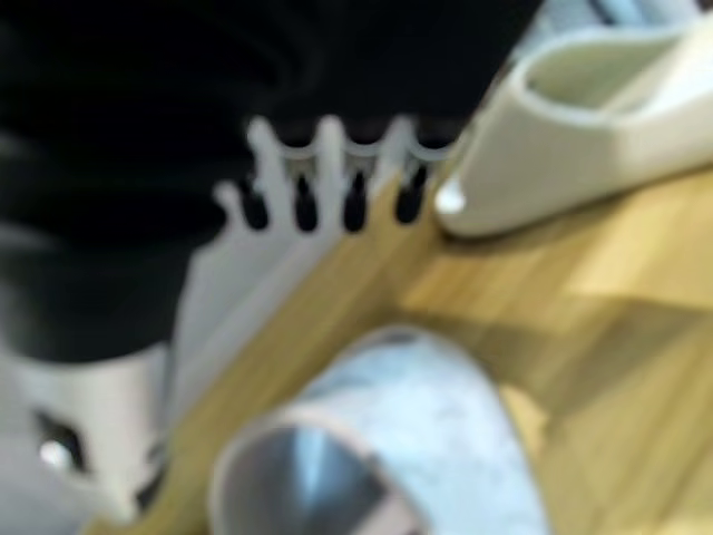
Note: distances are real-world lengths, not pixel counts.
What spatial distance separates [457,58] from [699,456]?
0.481 feet

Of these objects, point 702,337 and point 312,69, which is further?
point 702,337

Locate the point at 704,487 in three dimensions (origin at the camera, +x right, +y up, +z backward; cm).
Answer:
(11.7, -6.5, -11.0)

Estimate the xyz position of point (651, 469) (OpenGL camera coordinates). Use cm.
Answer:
(10.7, -6.4, -12.0)

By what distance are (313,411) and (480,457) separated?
0.06 meters

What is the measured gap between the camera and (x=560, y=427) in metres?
0.14

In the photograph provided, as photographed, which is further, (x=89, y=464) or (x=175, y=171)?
(x=89, y=464)

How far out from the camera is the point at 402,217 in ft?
0.47

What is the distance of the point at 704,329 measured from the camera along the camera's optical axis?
0.441 ft

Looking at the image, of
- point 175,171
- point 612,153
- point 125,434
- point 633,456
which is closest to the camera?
point 175,171

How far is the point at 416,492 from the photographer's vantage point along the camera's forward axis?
10.3 centimetres

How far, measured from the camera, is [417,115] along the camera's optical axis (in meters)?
0.08

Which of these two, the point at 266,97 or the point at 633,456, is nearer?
the point at 266,97

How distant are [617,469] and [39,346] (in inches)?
6.86

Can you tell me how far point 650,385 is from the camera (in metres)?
0.14

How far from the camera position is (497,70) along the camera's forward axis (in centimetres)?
7.6

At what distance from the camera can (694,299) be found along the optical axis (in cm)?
14.3

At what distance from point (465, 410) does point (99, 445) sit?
119mm

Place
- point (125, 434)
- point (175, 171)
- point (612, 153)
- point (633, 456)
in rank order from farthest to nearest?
point (612, 153), point (633, 456), point (125, 434), point (175, 171)

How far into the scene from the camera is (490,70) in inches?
2.96

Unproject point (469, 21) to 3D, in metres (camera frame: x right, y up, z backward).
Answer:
(0.024, 0.048, -0.064)

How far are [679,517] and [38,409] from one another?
0.591 ft

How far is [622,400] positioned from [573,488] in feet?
0.13
